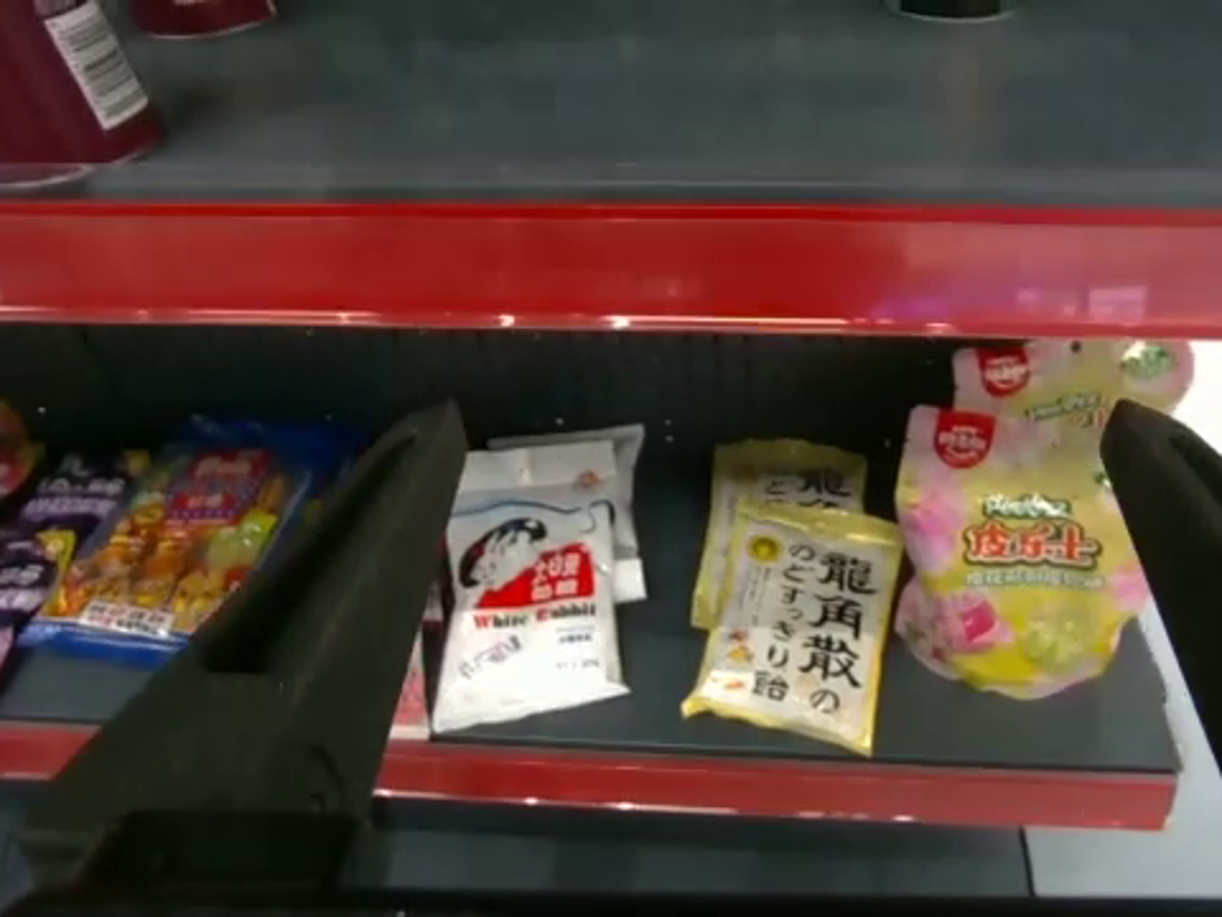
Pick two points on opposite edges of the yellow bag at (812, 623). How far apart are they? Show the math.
Physical size ≈ 12.2 cm
Opposite edges: (721, 603), (885, 639)
Apparent size = √((885 - 721)² + (639 - 603)²) = 168 px
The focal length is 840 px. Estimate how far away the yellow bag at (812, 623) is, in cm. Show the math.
Depth = focal length × physical size / apparent size = 840 × 12.2 / 168 = 61.0 cm
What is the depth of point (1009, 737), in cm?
57.8
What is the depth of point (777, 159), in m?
0.271
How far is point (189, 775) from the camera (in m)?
0.067
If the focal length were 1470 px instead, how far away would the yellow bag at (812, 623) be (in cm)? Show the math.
Depth = focal length × physical size / apparent size = 1470 × 12.2 / 168 = 106.8 cm
